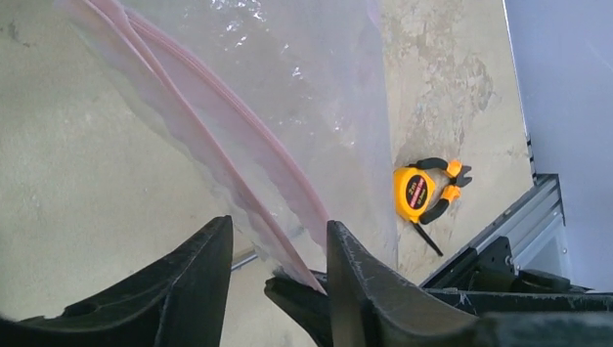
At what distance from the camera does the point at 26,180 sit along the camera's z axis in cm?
27.6

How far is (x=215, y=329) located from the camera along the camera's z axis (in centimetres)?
12.0

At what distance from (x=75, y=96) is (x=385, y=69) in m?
0.322

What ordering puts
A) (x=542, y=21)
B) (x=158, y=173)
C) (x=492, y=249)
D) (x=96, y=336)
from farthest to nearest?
(x=542, y=21) > (x=492, y=249) > (x=158, y=173) > (x=96, y=336)

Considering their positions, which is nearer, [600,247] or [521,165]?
[521,165]

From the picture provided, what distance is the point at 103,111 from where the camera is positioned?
0.302m

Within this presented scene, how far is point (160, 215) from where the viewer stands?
0.332 m

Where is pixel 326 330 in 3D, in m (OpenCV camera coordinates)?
(0.008, 0.063, 0.172)

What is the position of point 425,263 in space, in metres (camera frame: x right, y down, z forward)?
(0.150, 0.113, 0.538)

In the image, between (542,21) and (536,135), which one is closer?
(542,21)

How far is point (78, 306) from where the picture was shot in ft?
0.241

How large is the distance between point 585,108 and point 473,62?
8.92 inches

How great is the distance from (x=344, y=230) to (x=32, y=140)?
0.809ft

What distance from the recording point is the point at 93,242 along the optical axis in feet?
0.994

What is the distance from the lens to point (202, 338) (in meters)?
0.102

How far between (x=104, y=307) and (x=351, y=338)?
4.6cm

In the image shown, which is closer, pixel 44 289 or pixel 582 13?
pixel 44 289

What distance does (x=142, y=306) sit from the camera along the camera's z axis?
7.3 cm

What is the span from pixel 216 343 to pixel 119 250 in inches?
8.86

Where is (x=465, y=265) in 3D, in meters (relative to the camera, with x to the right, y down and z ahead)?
(0.215, 0.124, 0.578)

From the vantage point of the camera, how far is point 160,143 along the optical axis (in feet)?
1.078

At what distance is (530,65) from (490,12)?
0.488 feet

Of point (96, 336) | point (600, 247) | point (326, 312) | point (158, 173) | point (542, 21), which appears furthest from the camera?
point (600, 247)
